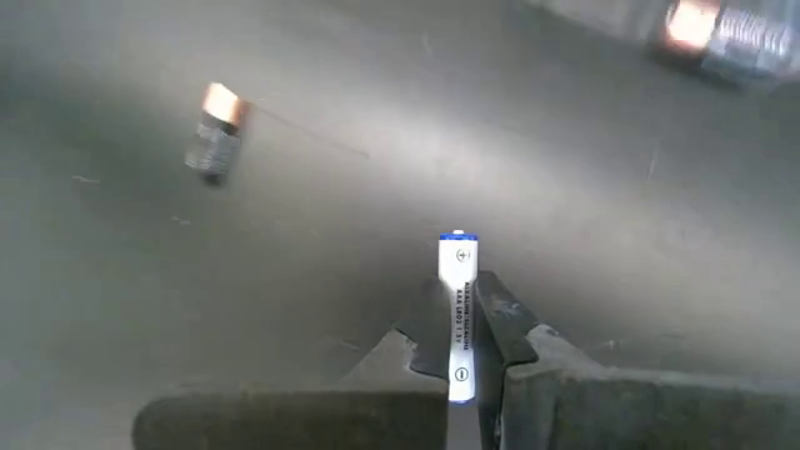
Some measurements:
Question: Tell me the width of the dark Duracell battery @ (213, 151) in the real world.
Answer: 22 mm

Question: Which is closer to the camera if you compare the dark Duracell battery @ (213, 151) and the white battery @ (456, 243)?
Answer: the white battery

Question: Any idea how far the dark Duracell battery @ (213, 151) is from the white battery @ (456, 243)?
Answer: 142 mm

